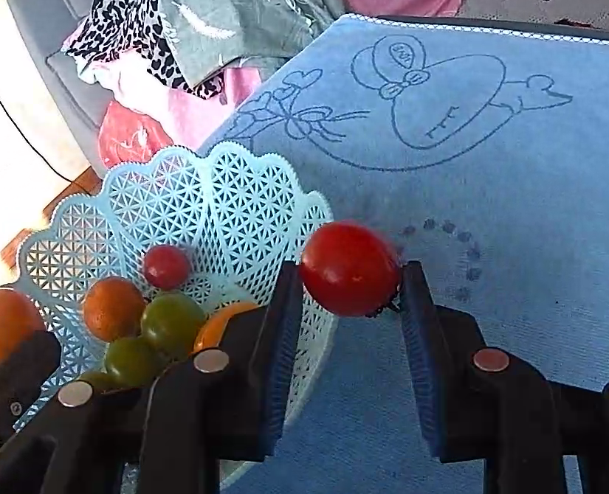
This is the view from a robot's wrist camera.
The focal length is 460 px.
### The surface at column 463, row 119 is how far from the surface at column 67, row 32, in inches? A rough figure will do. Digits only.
59

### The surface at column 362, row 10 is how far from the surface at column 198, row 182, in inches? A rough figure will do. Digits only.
34

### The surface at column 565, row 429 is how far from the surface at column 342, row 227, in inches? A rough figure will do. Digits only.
3

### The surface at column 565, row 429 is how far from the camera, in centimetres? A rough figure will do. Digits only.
7

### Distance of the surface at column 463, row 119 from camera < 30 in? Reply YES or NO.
YES

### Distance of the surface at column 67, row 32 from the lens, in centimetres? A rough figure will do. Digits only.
129

